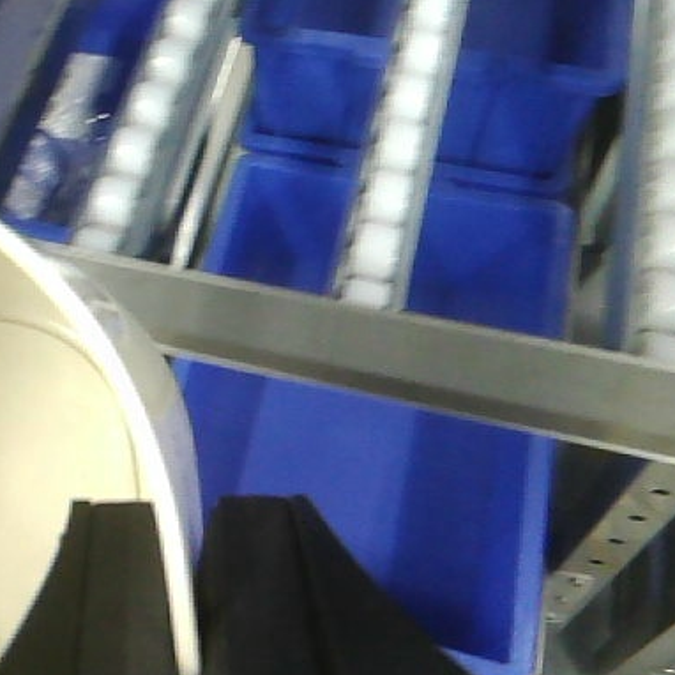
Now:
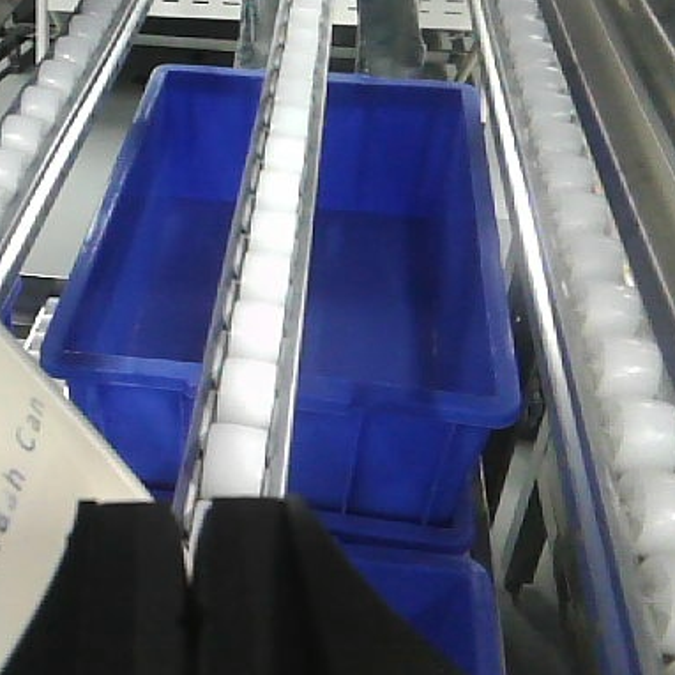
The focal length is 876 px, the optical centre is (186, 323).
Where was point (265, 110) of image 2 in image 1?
out of view
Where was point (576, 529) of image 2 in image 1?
[623, 196]
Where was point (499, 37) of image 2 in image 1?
out of view
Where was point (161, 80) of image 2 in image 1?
out of view
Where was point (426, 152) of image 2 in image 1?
out of view
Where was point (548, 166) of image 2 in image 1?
out of view
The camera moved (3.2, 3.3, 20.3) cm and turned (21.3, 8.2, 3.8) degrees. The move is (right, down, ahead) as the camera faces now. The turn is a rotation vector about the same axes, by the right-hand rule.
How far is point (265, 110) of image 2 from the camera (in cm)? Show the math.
Match in image 1: out of view, so can't triangulate
Estimated depth ~ 53.1 cm
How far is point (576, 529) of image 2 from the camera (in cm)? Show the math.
Match in image 1: (623, 196)
Lens distortion: small
Without the rotation = (623, 196) rotated by (-21.3, -8.2, -3.8) degrees = (480, 500)
Disparity in x = 480 - 576 = -96 px
Pixels from centre = 480 - 186 = 294 px
Depth = (focal length * move right - pixels from centre * move ahead) / disparity = (876 * 3.2 - 294 * 20.3) / (-96) = (2803.2 - 5968.2) / (-96) = -3165 / (-96) = 33.0 cm
